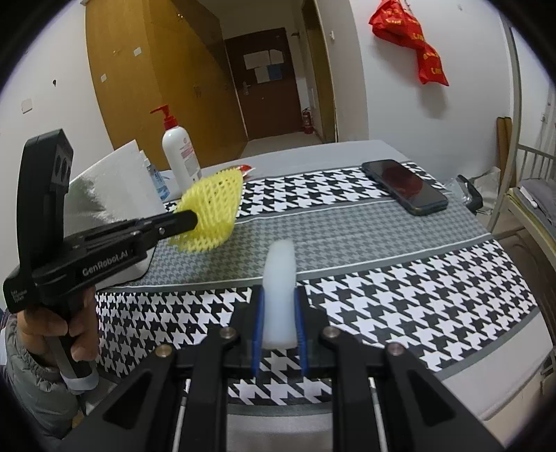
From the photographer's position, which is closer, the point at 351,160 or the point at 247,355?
the point at 247,355

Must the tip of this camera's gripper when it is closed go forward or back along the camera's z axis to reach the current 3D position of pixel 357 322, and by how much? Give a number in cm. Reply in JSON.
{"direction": "forward", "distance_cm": 3.0}

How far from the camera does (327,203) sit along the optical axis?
11.69 inches

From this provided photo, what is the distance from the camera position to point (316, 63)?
1.928 meters

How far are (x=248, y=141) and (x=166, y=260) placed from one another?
12.646 feet

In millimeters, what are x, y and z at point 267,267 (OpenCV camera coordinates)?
(-7, 20, 140)

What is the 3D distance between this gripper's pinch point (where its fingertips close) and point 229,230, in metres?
0.071

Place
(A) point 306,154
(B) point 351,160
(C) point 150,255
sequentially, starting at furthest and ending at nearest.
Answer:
(A) point 306,154, (B) point 351,160, (C) point 150,255

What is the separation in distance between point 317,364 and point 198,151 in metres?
1.888

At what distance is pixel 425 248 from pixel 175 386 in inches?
9.87

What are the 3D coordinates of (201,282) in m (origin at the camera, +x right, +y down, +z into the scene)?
(-0.087, 0.052, 0.226)

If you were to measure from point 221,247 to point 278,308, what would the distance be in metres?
0.171

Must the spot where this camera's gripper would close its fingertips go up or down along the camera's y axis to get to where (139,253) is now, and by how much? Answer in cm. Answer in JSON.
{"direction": "up", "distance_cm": 2.6}

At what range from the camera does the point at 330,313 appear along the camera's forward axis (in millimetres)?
171

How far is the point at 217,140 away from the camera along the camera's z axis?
2.115 m

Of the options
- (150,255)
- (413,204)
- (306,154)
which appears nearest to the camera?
(413,204)

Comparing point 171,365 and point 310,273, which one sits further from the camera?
point 310,273

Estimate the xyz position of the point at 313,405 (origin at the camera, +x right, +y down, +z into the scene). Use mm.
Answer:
(25, 119, 114)

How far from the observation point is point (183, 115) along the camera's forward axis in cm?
135.9

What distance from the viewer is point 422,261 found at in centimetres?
18.7

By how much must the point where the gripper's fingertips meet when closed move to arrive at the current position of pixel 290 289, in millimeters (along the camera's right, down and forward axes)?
(6, -5, -3)

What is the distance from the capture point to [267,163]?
0.457m

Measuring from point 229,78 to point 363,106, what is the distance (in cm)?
274.7

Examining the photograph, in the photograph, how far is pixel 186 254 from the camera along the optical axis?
0.890 feet

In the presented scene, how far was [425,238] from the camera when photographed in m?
0.208

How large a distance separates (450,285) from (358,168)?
27.7cm

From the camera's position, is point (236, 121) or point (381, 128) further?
point (236, 121)
